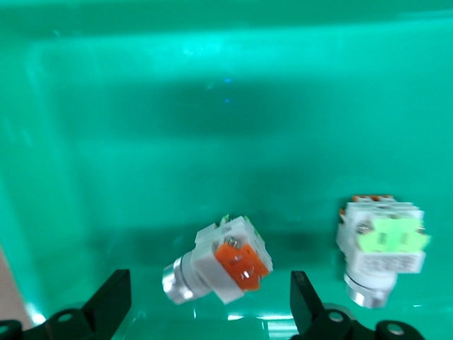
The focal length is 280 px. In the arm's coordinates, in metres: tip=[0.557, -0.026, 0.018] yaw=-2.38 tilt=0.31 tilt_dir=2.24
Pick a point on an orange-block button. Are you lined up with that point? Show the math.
Orange-block button: at (220, 263)
Spot straight below the gripper: (211, 276)
Offset right in the picture ≈ 0.006 m
Offset up in the picture ≈ 0.016 m
Picture right, in the arm's axes = (cos(yaw), sin(yaw)) = (cos(-2.38), sin(-2.38)) = (-0.724, -0.690)
Picture up, in the arm's axes = (-sin(yaw), cos(yaw)) = (0.690, -0.724)
Move = offset right × picture right + offset up × picture up = 0.006 × (-0.724, -0.690) + 0.016 × (0.690, -0.724) = (0.007, -0.016) m
Target = tip + move = (0.557, -0.026) + (0.007, -0.016) = (0.564, -0.042) m
Length of the move = √(0.007² + (-0.016)²) = 0.017 m
Lined up (within 0.02 m)? 0.017 < 0.02, so yes
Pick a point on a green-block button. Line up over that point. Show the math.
Green-block button: at (383, 248)
Spot straight below the gripper: (211, 276)
Offset right in the picture ≈ 0.094 m
Offset up in the picture ≈ 0.023 m
Picture right, in the arm's axes = (cos(yaw), sin(yaw)) = (cos(-2.38), sin(-2.38)) = (-0.724, -0.690)
Picture up, in the arm's axes = (-sin(yaw), cos(yaw)) = (0.690, -0.724)
Move = offset right × picture right + offset up × picture up = 0.094 × (-0.724, -0.690) + 0.023 × (0.690, -0.724) = (-0.052, -0.082) m
Target = tip + move = (0.557, -0.026) + (-0.052, -0.082) = (0.505, -0.108) m
Length of the move = √((-0.052)² + (-0.082)²) = 0.097 m
Lined up already (within 0.02 m)? 0.097 ≥ 0.02, so no
